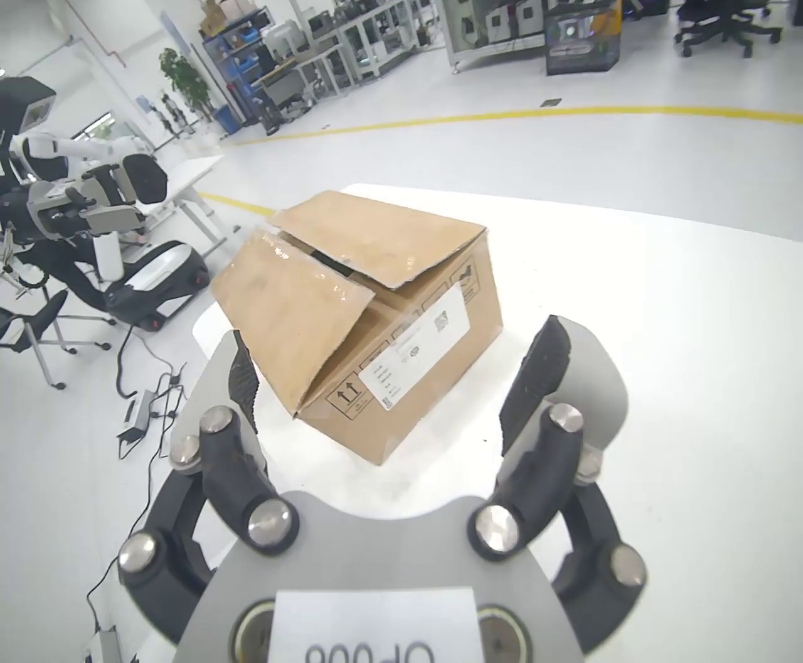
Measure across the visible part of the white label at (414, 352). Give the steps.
True size ≈ 12.5 cm
Endpoints: (372, 393), (465, 305)
Size in pixels = √((465 - 372)² + (393 - 305)²) = 128 px
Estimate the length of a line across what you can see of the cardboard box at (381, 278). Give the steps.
True size ≈ 23.1 cm
Endpoints: (276, 394), (439, 216)
Size in pixels = √((439 - 276)² + (394 - 216)²) = 241 px
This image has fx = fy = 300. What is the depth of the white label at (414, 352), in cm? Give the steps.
Depth = focal length · true size / size in pixels = 300 · 12.5 / 128 = 29.3 cm
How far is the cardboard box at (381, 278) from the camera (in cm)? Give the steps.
Depth = focal length · true size / size in pixels = 300 · 23.1 / 241 = 28.8 cm
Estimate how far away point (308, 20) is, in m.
3.929
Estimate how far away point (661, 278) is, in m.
0.341
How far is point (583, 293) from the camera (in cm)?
37.1
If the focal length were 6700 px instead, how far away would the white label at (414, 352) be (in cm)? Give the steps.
Depth = focal length · true size / size in pixels = 6700 · 12.5 / 128 = 654.3 cm
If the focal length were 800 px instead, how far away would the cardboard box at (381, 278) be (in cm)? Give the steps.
Depth = focal length · true size / size in pixels = 800 · 23.1 / 241 = 76.7 cm
